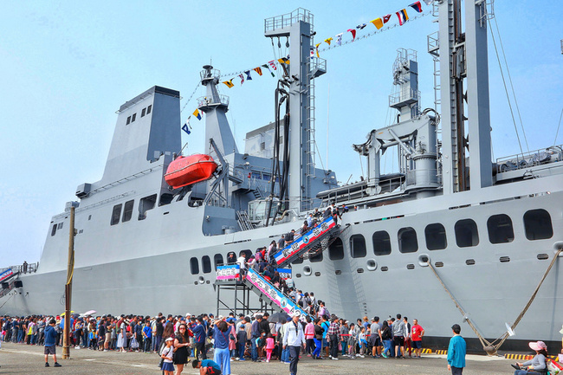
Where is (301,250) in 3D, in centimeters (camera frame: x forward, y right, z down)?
(2191, 80, 247)

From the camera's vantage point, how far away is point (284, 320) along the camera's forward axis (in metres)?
18.1

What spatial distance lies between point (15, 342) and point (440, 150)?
25.3 m

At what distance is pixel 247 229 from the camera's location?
2923 centimetres

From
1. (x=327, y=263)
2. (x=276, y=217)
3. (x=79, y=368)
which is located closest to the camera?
(x=79, y=368)

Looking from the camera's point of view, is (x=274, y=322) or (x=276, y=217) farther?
(x=276, y=217)

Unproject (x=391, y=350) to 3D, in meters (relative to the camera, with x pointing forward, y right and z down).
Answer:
(18.69, 3.68, 5.43)

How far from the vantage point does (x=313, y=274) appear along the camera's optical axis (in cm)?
2369

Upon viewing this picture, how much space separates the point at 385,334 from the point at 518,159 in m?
8.73

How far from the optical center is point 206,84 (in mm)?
36531

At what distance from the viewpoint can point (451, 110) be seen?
21141 millimetres

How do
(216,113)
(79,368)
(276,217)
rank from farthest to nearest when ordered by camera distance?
(216,113) > (276,217) > (79,368)

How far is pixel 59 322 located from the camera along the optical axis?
27688 millimetres

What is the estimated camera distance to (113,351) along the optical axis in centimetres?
2330

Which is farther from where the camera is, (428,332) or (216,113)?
(216,113)

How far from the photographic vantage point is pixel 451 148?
20.8m

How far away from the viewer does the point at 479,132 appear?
20.0 meters

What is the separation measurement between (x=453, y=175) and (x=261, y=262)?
7874 mm

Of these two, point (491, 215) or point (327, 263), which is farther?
point (327, 263)

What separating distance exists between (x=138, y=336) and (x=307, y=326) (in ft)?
29.8

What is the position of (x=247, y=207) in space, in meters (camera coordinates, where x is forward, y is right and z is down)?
(32.22, -1.97, 1.15)

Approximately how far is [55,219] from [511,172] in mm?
33481

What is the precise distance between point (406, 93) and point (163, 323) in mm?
15882
